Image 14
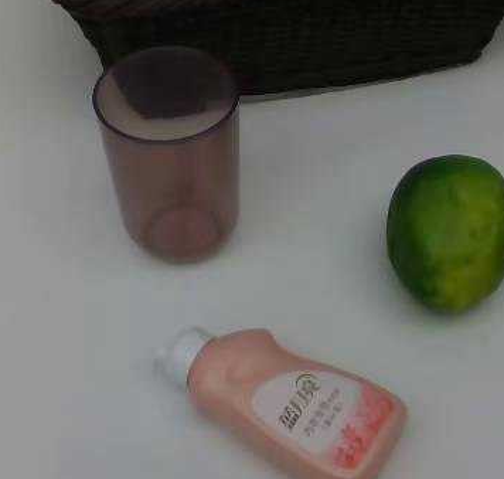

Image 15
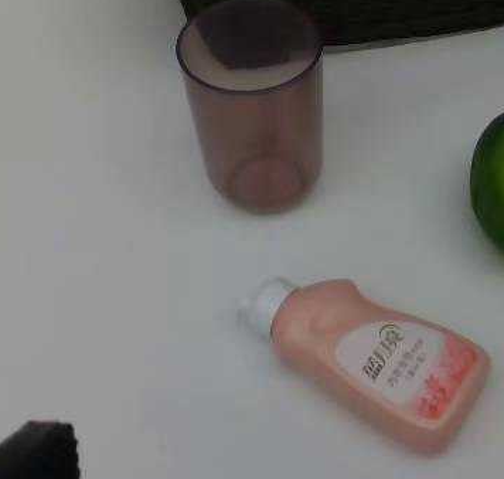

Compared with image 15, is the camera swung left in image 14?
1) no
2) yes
1
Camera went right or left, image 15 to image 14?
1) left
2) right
2
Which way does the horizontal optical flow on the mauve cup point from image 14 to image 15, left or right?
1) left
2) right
2
